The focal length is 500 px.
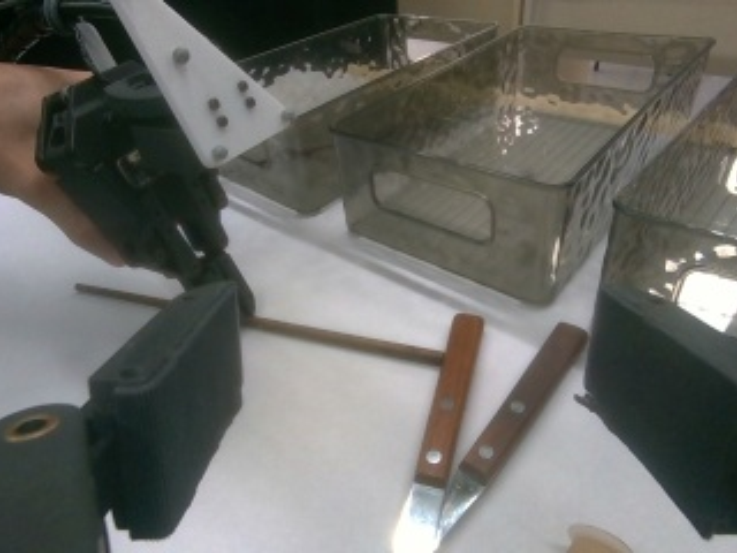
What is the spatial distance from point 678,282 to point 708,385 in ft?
0.51

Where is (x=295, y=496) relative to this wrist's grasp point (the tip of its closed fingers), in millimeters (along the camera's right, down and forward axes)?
(-39, 84, 93)

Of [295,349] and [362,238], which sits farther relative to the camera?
[362,238]

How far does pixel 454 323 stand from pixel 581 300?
77 mm

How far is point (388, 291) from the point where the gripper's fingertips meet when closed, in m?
0.19

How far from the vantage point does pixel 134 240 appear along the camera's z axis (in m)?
0.23

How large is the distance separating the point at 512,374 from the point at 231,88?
0.599 feet

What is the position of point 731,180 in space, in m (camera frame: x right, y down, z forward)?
(0.260, -0.068, 0.356)

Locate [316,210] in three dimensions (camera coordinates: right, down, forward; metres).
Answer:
(-0.039, -0.049, 0.378)

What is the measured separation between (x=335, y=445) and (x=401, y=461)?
0.03m

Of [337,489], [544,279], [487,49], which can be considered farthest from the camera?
[487,49]

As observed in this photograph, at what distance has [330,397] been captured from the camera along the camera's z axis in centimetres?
24.4

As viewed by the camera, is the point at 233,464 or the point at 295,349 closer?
the point at 233,464

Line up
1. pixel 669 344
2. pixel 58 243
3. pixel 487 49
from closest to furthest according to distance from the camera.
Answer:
1. pixel 669 344
2. pixel 58 243
3. pixel 487 49

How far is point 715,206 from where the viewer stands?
0.33 metres

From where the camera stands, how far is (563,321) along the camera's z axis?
26.7 centimetres

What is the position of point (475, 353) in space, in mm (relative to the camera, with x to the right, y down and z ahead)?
(52, 38, 245)

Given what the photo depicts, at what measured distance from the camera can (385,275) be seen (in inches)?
12.33

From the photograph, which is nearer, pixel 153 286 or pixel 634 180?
pixel 634 180

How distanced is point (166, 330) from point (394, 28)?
55.0 cm

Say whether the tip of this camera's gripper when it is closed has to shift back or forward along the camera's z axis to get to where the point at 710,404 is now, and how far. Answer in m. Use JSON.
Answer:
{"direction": "back", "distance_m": 0.040}

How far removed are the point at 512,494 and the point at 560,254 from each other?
12.2 cm

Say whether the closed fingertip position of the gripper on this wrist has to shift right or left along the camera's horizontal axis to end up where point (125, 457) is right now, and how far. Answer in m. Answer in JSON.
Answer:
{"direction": "left", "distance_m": 0.039}

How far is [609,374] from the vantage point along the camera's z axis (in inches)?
3.80

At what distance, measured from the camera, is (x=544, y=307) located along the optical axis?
0.906 ft

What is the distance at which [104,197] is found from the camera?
0.21 meters

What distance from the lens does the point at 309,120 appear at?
1.105 ft
